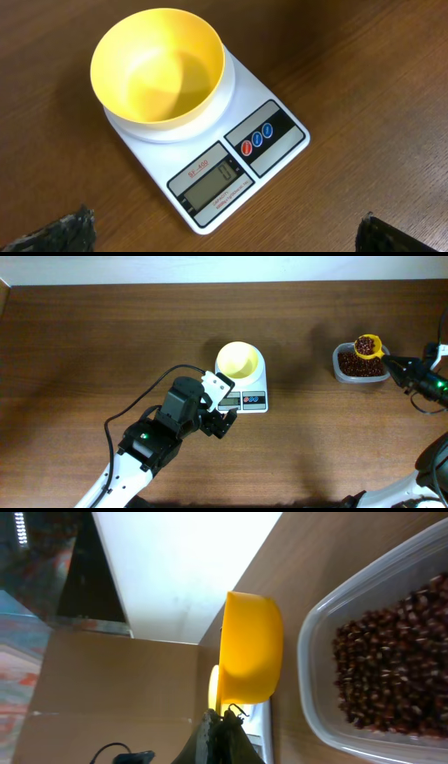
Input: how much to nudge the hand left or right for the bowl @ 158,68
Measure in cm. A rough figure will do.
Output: 8cm left
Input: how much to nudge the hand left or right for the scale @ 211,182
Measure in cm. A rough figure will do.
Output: 2cm left
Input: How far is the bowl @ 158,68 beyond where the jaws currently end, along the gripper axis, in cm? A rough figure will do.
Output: 23cm
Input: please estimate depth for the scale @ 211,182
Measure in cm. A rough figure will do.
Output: 28cm
